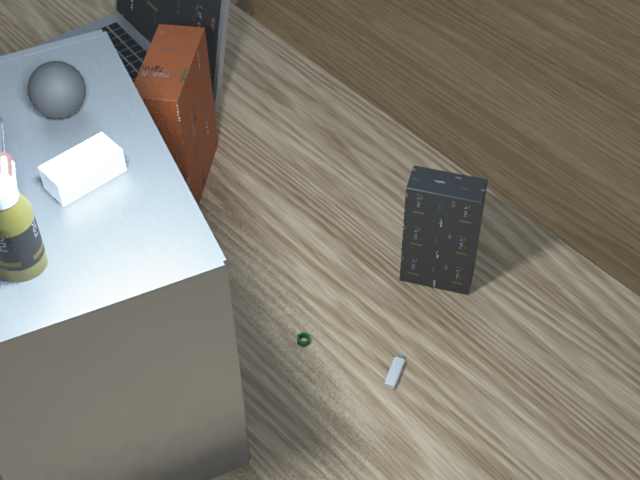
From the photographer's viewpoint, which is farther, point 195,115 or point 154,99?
point 195,115

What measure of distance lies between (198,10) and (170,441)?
700 mm

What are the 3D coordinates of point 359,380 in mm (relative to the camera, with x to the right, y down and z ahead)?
(48, 169, 1217)

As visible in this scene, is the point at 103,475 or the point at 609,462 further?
the point at 609,462

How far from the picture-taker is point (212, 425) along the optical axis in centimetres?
105.6

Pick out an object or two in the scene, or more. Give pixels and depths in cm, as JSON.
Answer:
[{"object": "block", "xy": [82, 168], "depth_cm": 93.1}]

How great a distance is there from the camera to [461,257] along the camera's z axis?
1254 mm

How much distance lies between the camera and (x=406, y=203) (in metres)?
1.21

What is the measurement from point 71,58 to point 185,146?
0.25m

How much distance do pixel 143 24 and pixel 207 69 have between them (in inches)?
11.94

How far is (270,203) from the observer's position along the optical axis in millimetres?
1419

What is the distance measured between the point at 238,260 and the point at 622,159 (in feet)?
5.30

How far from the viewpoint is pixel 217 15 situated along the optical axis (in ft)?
4.74

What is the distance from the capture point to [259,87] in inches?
62.62

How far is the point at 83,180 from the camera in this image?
0.94 metres

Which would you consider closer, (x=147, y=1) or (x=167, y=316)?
(x=167, y=316)

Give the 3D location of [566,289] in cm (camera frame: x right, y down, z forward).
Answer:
(31.9, 6.4, 130.7)

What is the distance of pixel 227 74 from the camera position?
5.293 feet
